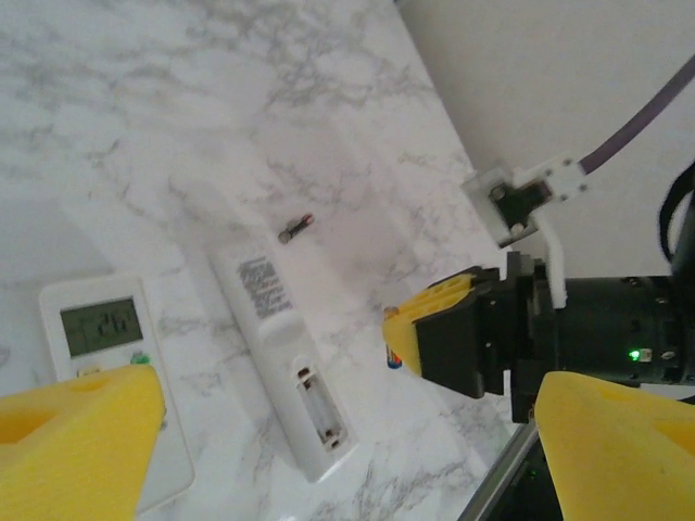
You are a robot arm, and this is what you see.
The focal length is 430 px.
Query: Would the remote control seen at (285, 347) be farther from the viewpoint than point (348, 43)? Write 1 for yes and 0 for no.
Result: 0
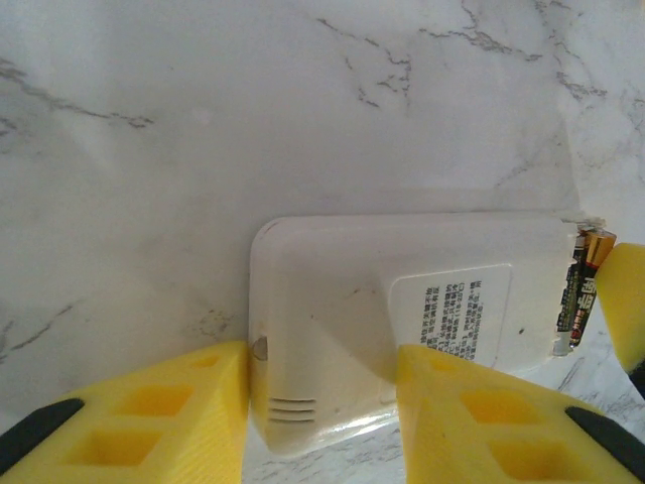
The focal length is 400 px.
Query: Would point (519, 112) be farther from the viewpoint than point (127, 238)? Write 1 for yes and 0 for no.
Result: 1
